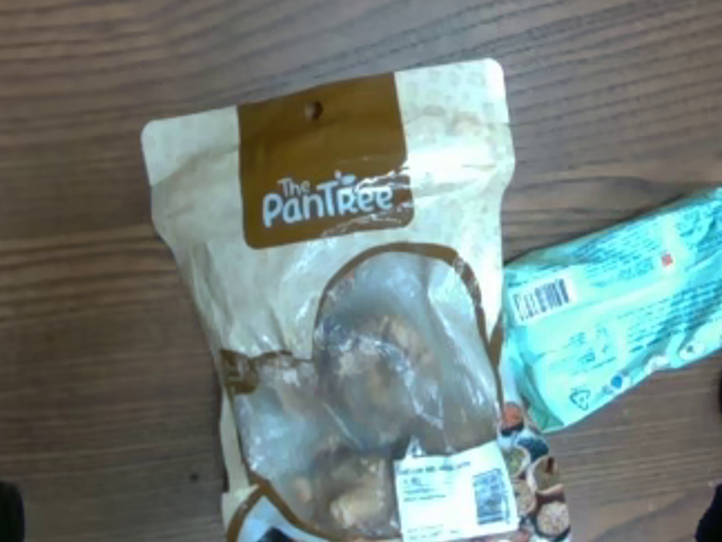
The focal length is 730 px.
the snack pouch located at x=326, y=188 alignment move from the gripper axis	left: 1.2 cm; down: 3.2 cm
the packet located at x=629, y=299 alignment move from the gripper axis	right: 12.1 cm; down: 8.7 cm
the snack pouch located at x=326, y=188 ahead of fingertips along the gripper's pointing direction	20.1 cm
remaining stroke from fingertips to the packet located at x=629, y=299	20.9 cm
